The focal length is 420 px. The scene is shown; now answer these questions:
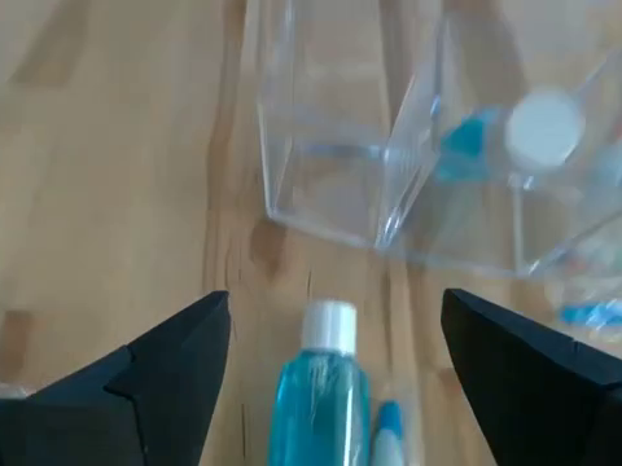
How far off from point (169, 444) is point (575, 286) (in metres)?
0.20

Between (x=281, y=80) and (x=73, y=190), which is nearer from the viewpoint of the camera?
(x=73, y=190)

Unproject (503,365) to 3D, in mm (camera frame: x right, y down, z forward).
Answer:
(37, 25, 80)

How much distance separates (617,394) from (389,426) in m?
0.12

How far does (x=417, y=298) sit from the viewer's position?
0.621ft

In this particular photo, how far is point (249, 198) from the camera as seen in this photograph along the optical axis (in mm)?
206

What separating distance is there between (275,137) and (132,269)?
9.8 cm

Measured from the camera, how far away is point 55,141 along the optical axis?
0.698 feet

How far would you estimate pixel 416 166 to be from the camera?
0.726 ft

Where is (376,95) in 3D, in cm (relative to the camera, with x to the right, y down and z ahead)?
(3.8, -8.0, 24.2)

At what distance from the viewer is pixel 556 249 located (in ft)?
0.67

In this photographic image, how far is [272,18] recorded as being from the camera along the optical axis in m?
0.26

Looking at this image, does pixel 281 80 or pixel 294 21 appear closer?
pixel 281 80

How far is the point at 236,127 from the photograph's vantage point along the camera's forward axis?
22.5cm

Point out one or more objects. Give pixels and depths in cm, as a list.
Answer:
- teal white-capped tube (328, 376): 14.5 cm

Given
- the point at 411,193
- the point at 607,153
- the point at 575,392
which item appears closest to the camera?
the point at 575,392

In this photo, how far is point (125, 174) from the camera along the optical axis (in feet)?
0.68

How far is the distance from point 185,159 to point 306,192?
64 mm
